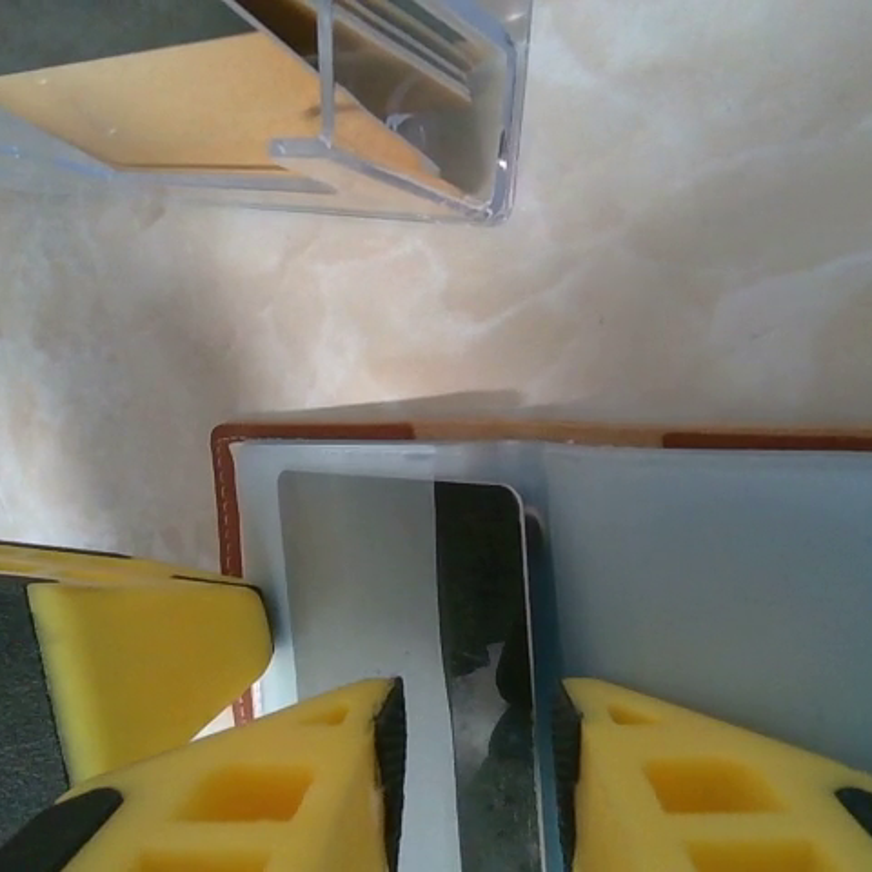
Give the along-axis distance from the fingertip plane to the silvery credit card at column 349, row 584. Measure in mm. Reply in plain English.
The axial distance from the jaws to the silvery credit card at column 349, row 584 is 32 millimeters.
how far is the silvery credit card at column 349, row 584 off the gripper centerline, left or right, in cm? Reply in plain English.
The left-right offset of the silvery credit card at column 349, row 584 with respect to the end effector is 2.2 centimeters left.
